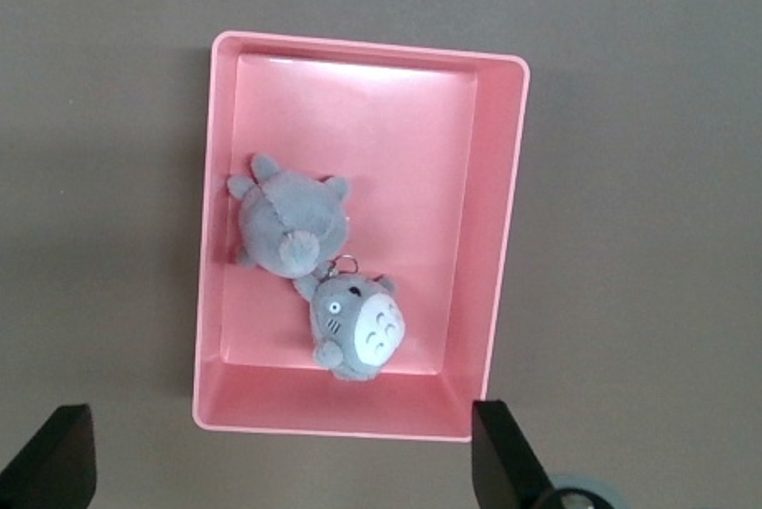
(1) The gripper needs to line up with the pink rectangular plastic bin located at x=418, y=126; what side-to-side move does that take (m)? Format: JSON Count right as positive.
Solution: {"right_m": 0.100}
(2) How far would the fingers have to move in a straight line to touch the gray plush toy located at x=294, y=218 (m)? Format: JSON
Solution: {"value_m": 0.363}
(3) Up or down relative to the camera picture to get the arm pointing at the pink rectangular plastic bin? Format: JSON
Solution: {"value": "up"}
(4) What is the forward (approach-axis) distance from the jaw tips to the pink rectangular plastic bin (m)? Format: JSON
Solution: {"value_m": 0.433}
